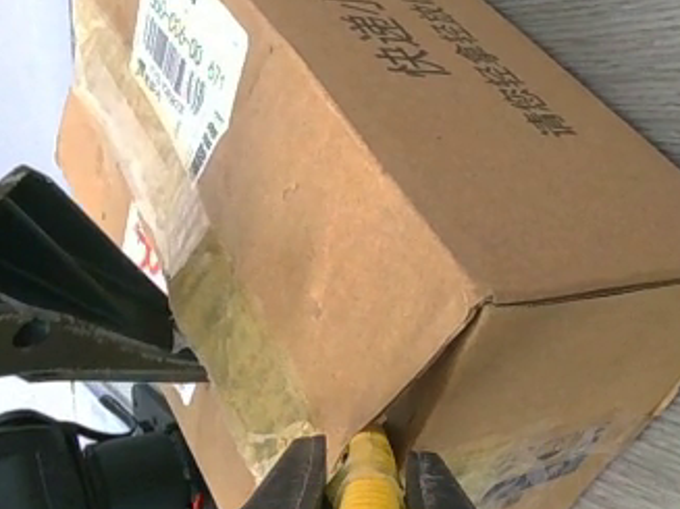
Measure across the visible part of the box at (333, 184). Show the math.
True size: about 13.2 cm
Edges: (194, 346), (488, 7)
Size in pixels = sqrt((488 - 194)^2 + (346 - 7)^2) = 449 px
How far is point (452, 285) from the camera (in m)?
0.136
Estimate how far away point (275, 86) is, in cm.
18.1
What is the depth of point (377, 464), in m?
0.134
